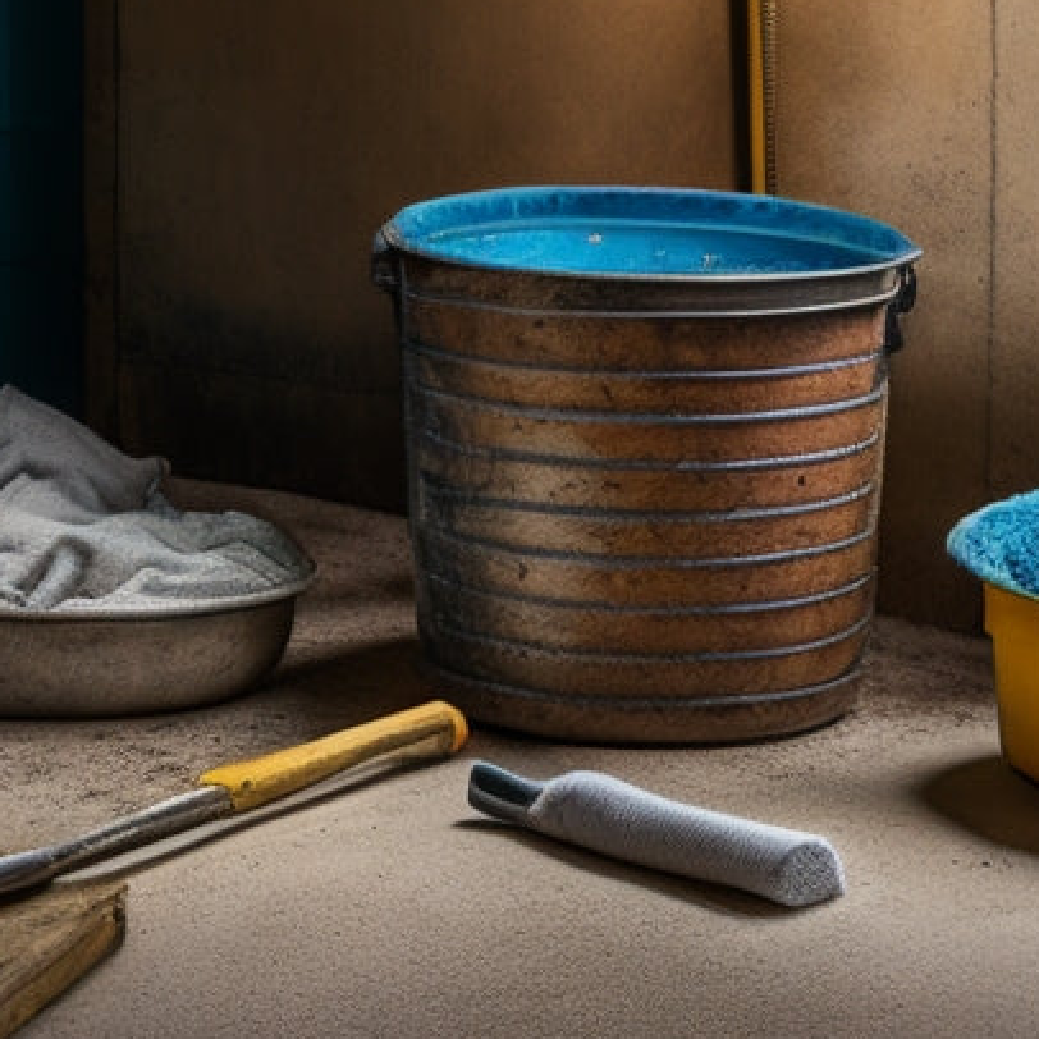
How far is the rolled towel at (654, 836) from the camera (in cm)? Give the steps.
Edge pixels: (467, 779), (843, 888)
Actual span ≈ 39.9 cm
Span in the image = √((843 - 467)² + (888 - 779)²) = 391 px
Focal length ≈ 2570 px
Depth = focal length × actual span / span in the image = 2570 × 39.9 / 391 = 262.3 cm
